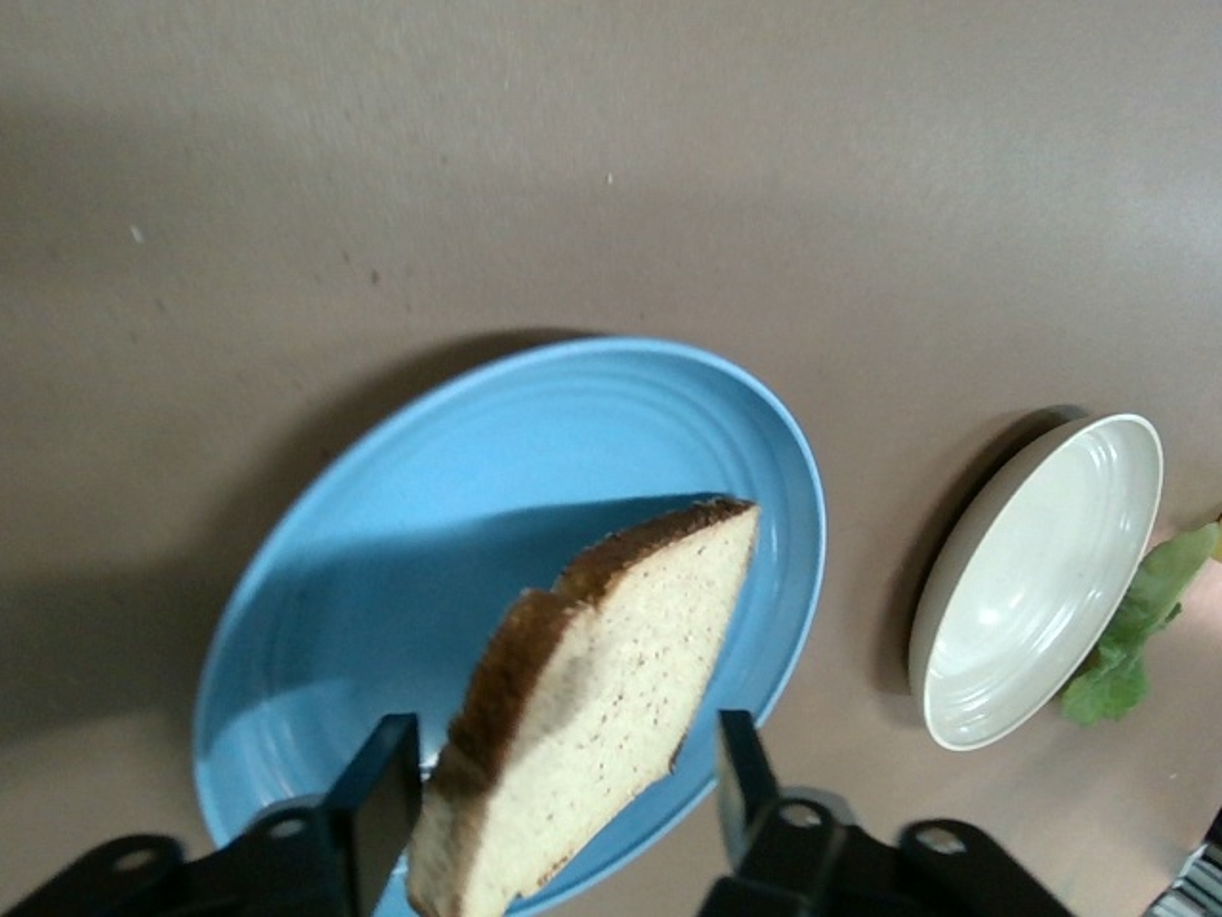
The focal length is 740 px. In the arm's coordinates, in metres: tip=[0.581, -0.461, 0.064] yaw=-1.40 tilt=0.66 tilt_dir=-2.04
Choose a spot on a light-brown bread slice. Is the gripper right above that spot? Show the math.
Light-brown bread slice: pixel (587, 686)
Spot straight below the gripper: (555, 726)
Error right in the image ~ 0.011 m
Error up in the image ~ 0.004 m
Image right, in the arm's axes = (cos(yaw), sin(yaw)) = (cos(-1.40), sin(-1.40)) = (0.170, -0.985)
Image up, in the arm's axes = (-sin(yaw), cos(yaw)) = (0.985, 0.170)
Move = error right * image right + error up * image up = 0.011 * (0.170, -0.985) + 0.004 * (0.985, 0.170) = (0.006, -0.010) m
Goal = tip + move = (0.581, -0.461) + (0.006, -0.010) = (0.587, -0.471) m
Distance to move = sqrt(0.006**2 + (-0.010)**2) = 0.012 m
Lined up (within 0.02 m)? 0.012 < 0.02, so yes
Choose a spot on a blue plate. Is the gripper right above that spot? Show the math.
Blue plate: pixel (363, 616)
Spot straight below the gripper: (555, 726)
Error right in the image ~ -0.027 m
Error up in the image ~ 0.007 m
Image right, in the arm's axes = (cos(yaw), sin(yaw)) = (cos(-1.40), sin(-1.40)) = (0.170, -0.985)
Image up, in the arm's axes = (-sin(yaw), cos(yaw)) = (0.985, 0.170)
Move = error right * image right + error up * image up = -0.027 * (0.170, -0.985) + 0.007 * (0.985, 0.170) = (0.002, 0.028) m
Goal = tip + move = (0.581, -0.461) + (0.002, 0.028) = (0.583, -0.433) m
Distance to move = sqrt(0.002**2 + 0.028**2) = 0.028 m
Lined up (within 0.02 m)? 0.028 >= 0.02, so no
